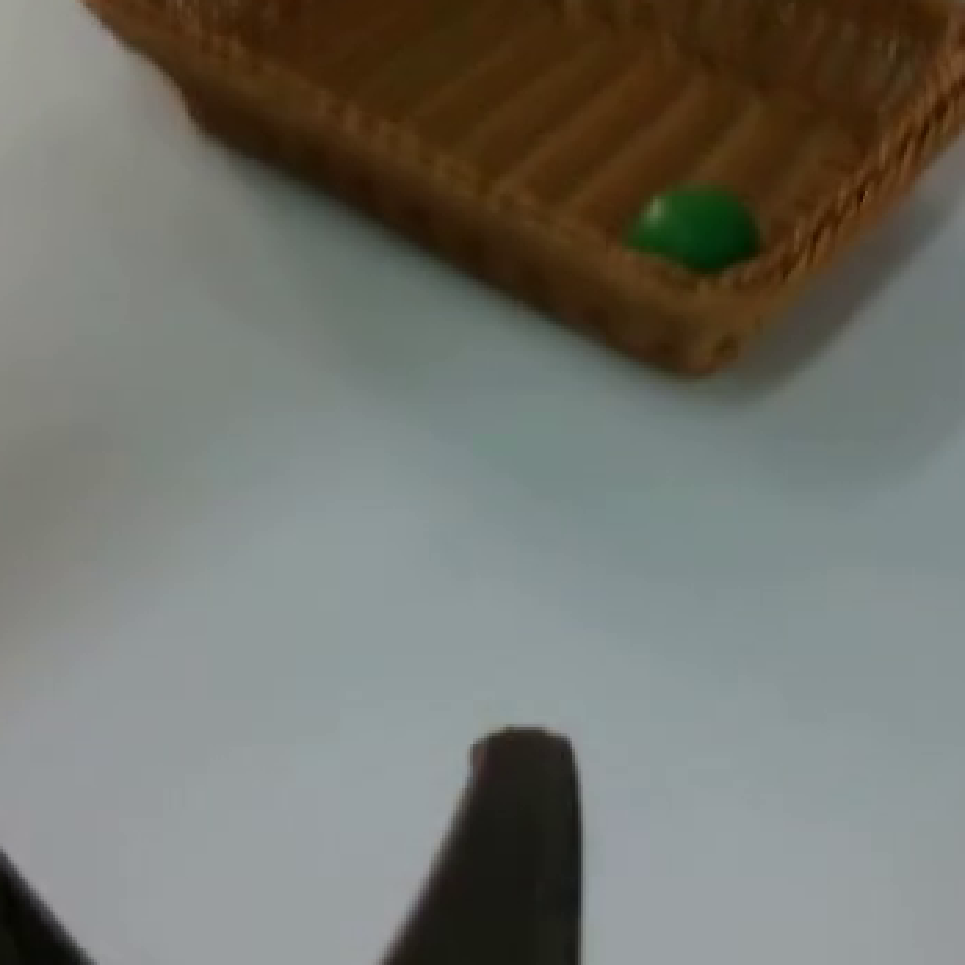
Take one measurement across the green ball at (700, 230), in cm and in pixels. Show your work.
Real size ≈ 3.9 cm
Edges: (629, 230), (756, 230)
Size in the image = 756 - 629 = 127 px
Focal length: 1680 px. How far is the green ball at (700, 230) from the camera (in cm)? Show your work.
Depth = focal length * real size / size in the image = 1680 * 3.9 / 127 = 51.6 cm
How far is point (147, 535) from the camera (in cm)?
50.6
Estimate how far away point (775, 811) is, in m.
0.438
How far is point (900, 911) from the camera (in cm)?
41.8
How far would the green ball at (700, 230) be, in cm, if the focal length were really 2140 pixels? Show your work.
Depth = focal length * real size / size in the image = 2140 * 3.9 / 127 = 65.7 cm
